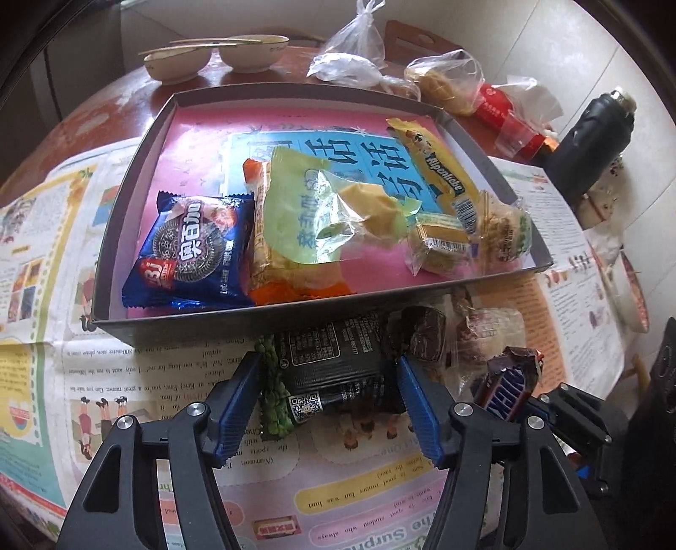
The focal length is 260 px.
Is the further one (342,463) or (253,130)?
(253,130)

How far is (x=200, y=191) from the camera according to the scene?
0.500 ft

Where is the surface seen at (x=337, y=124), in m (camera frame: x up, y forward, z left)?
(0.161, 0.218, -0.005)

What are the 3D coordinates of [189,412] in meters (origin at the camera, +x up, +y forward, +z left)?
(-0.041, 0.070, 0.047)

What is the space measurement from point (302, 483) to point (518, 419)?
12.2 centimetres

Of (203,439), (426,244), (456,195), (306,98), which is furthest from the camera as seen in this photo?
(306,98)

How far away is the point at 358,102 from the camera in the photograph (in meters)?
0.23

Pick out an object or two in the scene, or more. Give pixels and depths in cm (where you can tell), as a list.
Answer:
- snack-filled cardboard tray [261, 328]: 11.5 cm
- newspaper-covered bench [46, 381]
- yellow candy stick [439, 169]: 16.2 cm
- blue cookie packet [192, 252]: 10.5 cm
- green bag [333, 207]: 12.8 cm
- black snack packet [333, 364]: 10.1 cm

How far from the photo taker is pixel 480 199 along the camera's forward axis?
15.4 cm

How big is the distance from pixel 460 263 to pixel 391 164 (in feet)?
0.38

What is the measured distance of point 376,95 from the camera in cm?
22.5

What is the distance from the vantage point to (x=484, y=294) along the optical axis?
0.18 m

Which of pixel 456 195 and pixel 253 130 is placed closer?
pixel 456 195

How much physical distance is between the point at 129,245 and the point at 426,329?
17.1 cm

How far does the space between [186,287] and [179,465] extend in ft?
0.25

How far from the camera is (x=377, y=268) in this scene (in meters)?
0.14

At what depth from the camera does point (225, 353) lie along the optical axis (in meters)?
0.12

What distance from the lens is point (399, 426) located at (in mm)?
124
